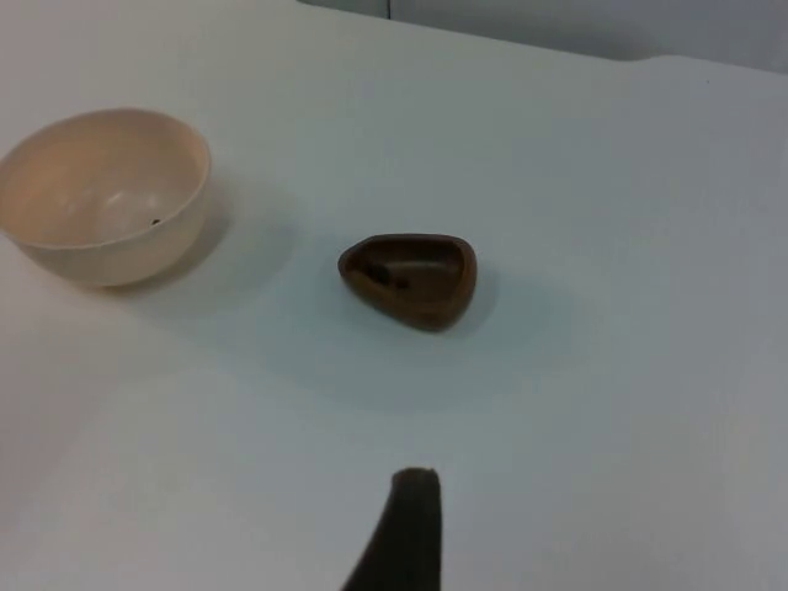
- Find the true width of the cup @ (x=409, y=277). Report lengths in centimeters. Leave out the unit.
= 8.6
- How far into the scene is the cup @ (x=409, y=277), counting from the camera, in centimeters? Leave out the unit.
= 51.8
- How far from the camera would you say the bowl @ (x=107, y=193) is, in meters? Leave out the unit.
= 0.568
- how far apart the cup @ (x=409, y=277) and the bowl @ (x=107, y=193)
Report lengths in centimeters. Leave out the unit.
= 24.0
